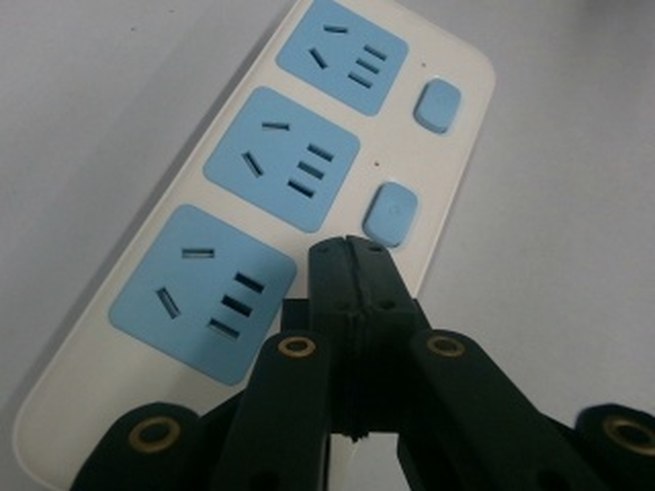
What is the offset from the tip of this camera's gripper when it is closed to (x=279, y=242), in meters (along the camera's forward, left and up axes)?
(0.001, 0.016, 0.008)

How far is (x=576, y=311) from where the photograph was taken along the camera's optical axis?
0.546 feet

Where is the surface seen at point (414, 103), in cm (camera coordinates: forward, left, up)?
(13.9, -2.7, 4.4)

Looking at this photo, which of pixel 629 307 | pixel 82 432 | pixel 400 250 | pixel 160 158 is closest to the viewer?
pixel 82 432

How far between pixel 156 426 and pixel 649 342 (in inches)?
7.16

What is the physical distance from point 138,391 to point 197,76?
0.364 feet

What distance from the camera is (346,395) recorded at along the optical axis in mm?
78

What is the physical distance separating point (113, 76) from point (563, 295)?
179 mm

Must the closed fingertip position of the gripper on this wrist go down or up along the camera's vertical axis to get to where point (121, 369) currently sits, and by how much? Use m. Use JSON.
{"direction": "down", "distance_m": 0.020}

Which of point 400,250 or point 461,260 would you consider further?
point 461,260

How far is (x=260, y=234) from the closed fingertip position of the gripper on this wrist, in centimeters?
2.3

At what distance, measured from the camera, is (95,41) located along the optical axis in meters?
0.151

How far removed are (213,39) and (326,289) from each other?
124 mm

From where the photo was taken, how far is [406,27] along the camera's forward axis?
0.148m

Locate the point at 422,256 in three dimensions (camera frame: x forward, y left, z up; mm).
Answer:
(125, -26, -3)

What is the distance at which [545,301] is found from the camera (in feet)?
0.539

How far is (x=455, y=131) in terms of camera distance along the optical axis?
0.461 feet

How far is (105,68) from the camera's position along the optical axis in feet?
0.488

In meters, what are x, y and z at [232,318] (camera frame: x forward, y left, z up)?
(0.106, 0.023, -0.018)

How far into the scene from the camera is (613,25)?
0.221 meters

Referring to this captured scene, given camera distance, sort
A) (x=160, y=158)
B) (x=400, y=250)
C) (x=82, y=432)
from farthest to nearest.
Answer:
(x=160, y=158), (x=400, y=250), (x=82, y=432)

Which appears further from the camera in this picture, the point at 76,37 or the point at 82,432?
the point at 76,37

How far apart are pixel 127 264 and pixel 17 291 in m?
0.045

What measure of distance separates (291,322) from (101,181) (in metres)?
0.087

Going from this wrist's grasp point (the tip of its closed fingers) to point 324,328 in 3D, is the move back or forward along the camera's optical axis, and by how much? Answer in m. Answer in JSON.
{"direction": "back", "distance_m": 0.037}

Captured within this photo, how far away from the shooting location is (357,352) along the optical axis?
7.7cm
